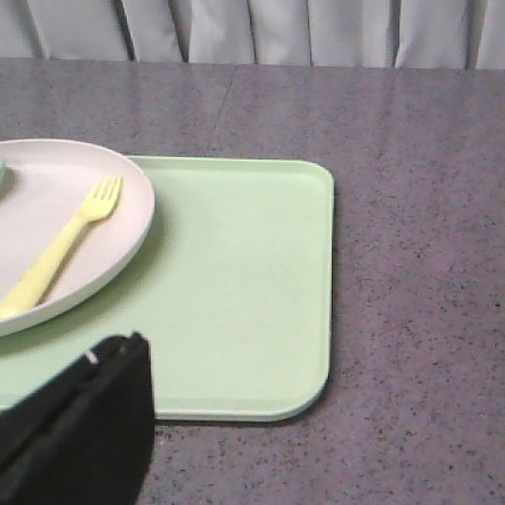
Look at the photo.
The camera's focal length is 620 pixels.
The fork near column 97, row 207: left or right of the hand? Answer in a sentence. To center on the fork near column 97, row 207, the arm must translate left.
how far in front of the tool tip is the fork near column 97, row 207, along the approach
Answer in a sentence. Only counting the approach direction, the fork near column 97, row 207 is forward of the fingertip plane by 0.372 m.
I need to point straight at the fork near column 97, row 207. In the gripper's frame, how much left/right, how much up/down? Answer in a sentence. The alignment correction needed for the fork near column 97, row 207 in the gripper's own frame is 0.196 m left and 0.108 m down.
